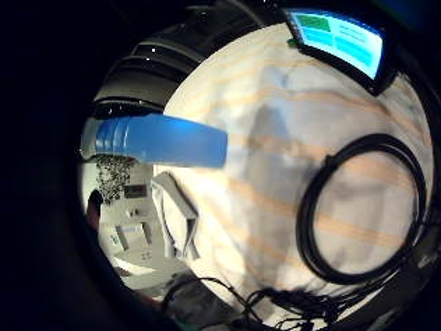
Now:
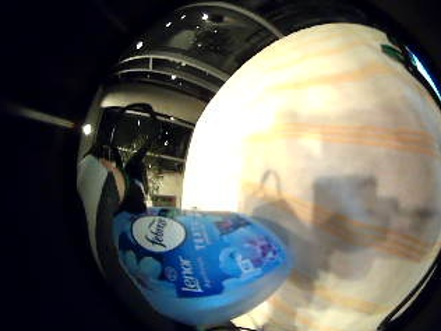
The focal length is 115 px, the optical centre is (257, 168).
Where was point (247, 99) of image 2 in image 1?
[204, 84]
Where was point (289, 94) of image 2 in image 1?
[223, 81]
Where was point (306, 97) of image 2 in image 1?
[229, 82]
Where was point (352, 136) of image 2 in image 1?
[241, 99]
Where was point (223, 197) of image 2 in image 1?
hidden
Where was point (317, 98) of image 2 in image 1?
[233, 83]
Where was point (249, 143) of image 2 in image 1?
[200, 111]
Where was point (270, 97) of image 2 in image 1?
[215, 83]
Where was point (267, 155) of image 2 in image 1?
[207, 116]
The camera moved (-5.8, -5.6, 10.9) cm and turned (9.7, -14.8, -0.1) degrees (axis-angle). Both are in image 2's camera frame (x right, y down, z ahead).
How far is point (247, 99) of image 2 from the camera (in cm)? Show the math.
In image 1: (204, 84)
Lens distortion: too large to triangulate
Depth ≈ 19.7 cm
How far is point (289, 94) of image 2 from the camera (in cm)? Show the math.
In image 1: (223, 81)
Lens distortion: too large to triangulate
Depth ≈ 12.2 cm
